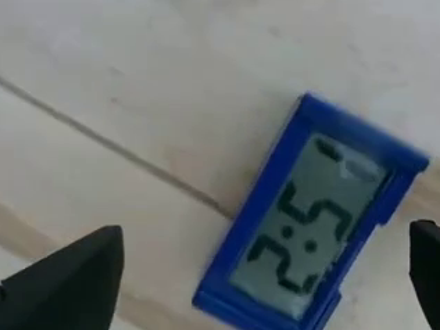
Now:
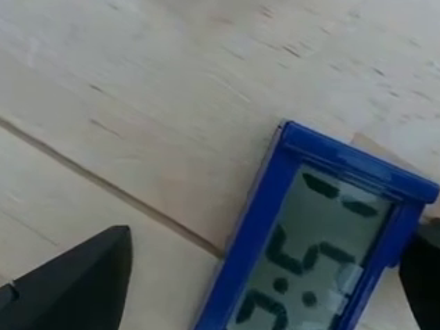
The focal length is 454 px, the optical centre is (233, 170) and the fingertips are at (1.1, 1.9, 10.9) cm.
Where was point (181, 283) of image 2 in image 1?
[191, 236]
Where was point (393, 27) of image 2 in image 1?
[368, 9]
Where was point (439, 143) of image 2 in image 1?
[410, 110]
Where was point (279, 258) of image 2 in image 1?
[288, 209]
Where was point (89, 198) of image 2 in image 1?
[111, 166]
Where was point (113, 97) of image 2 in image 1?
[130, 78]
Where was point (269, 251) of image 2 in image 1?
[281, 202]
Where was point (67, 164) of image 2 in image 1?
[91, 137]
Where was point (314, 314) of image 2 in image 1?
[313, 259]
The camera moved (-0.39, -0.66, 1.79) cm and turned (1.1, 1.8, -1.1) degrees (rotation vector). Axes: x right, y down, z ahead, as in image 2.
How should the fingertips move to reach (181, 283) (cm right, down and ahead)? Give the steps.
Same point in image 1: (191, 236)
Lens distortion: small
With the camera's turn undone = (191, 236) rotated by (-1.1, -1.8, 1.1) degrees = (175, 244)
Disparity in y = 244 - 283 = -39 px
Pixels from centre = 244 - 170 = 74 px
Depth = (focal length · move down - pixels from centre · move ahead) / disparity = (454 · (-0.66) - 74 · 1.79) / (-39) = (-299.64 - 132.46) / (-39) = -432.1 / (-39) = 11.1 cm
Right of the camera = (x - centre x) · depth / focal length = (181 - 233) · 11.1 / 454 = -1.3 cm
Down from the camera = (y - centre y) · depth / focal length = (283 - 170) · 11.1 / 454 = 2.8 cm
Offset = (right, down, depth) - fingertips = (-1.3, 2.8, 11.1) - (1.1, 1.9, 10.9) = (-2.4, 0.9, 0.2) cm
Would the fingertips close on that exact spot? maybe
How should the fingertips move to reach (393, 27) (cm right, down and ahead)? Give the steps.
Same point in image 1: (368, 9)
Lens distortion: small
With the camera's turn undone = (368, 9) rotated by (-1.1, -1.8, 1.1) degrees = (355, 23)
Disparity in x = 355 - 393 = -38 px
Pixels from centre = 355 - 233 = 122 px
Depth = (focal length · move right - pixels from centre · move ahead) / disparity = (454 · (-0.39) - 122 · 1.79) / (-38) = (-177.06 - 218.38) / (-38) = -395.44 / (-38) = 10.4 cm
Right of the camera = (x - centre x) · depth / focal length = (393 - 233) · 10.4 / 454 = 3.7 cm
Down from the camera = (y - centre y) · depth / focal length = (27 - 170) · 10.4 / 454 = -3.3 cm
Offset = (right, down, depth) - fingertips = (3.7, -3.3, 10.4) - (1.1, 1.9, 10.9) = (2.6, -5.2, -0.5) cm
Would the fingertips close on that exact spot? no
